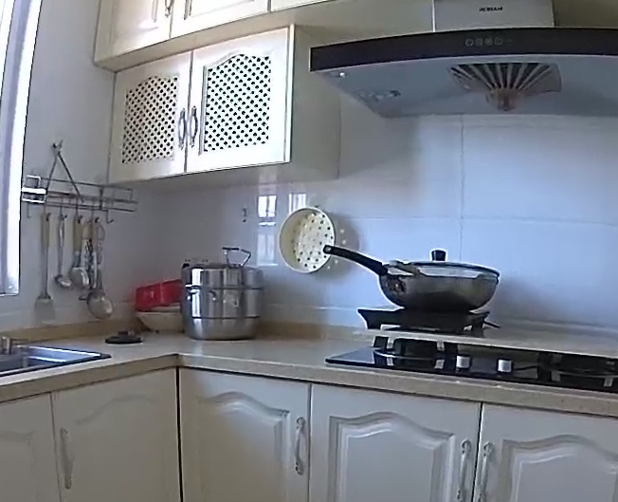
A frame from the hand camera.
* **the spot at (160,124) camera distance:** 1.96 m
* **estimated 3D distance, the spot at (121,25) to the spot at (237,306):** 1.10 m
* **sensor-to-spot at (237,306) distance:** 1.87 m
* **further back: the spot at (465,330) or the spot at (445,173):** The spot at (445,173)
